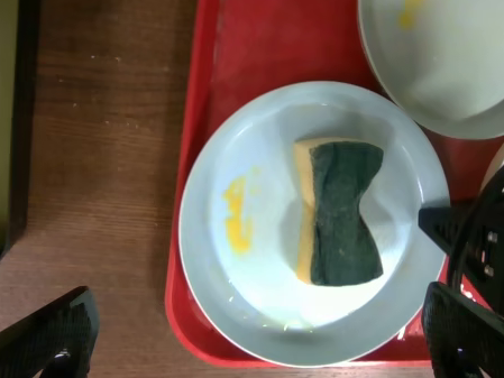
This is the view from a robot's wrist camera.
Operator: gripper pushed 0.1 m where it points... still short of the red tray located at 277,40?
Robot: Yes.
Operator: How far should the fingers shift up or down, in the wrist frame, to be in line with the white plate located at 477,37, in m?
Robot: Up by 0.047 m.
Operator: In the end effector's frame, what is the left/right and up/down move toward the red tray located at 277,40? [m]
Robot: Right by 0.011 m, up by 0.047 m.
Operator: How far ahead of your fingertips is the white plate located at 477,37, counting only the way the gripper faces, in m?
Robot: 0.221 m.
